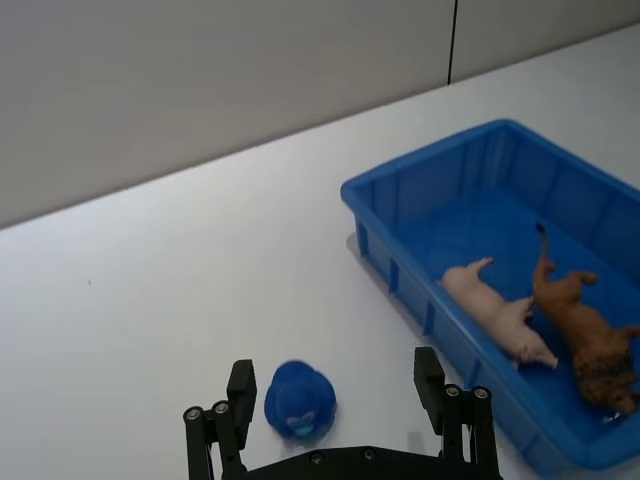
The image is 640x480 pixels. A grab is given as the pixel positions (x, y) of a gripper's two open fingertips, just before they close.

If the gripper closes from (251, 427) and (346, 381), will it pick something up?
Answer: Yes

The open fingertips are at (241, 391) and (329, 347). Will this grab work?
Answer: No

